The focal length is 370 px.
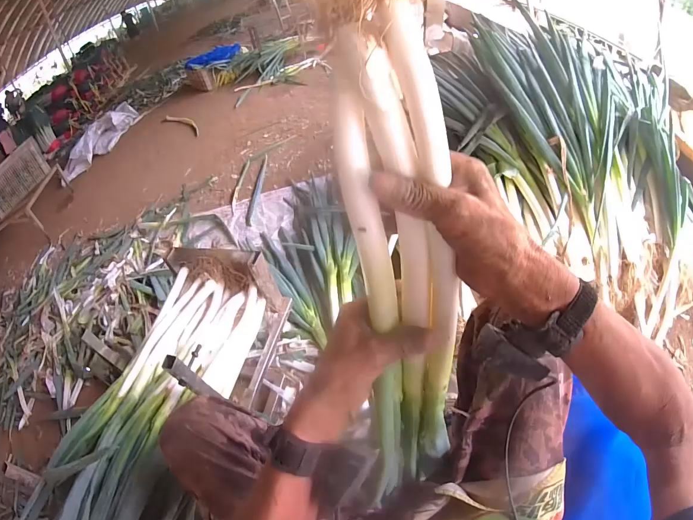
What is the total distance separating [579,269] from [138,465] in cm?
105.6

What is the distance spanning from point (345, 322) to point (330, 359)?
0.125 feet

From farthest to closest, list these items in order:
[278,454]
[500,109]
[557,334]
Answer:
[500,109], [278,454], [557,334]

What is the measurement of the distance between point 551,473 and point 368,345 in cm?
32.1

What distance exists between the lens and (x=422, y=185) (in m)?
0.24

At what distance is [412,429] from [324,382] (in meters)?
0.16

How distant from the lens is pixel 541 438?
0.37 m

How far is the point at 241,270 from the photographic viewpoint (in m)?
0.86

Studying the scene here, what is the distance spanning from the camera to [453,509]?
394mm

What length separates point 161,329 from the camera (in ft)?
2.54

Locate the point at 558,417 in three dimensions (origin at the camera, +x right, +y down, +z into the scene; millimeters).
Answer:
(275, 197, 379)

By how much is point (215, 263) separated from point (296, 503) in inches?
26.68

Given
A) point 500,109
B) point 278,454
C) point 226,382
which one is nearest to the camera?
point 278,454

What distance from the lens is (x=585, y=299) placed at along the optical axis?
0.728 ft

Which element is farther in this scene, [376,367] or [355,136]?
[376,367]

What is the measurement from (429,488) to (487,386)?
0.18m

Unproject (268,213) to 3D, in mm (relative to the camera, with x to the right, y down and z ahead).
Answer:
(-328, -198, 1518)

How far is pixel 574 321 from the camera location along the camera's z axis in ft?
0.74

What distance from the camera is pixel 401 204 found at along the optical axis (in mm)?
239

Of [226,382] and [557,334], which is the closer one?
[557,334]

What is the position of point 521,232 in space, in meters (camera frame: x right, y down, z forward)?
(0.117, -0.021, 0.225)

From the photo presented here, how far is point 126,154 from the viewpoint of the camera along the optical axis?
2.35 m

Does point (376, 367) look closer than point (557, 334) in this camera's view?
No
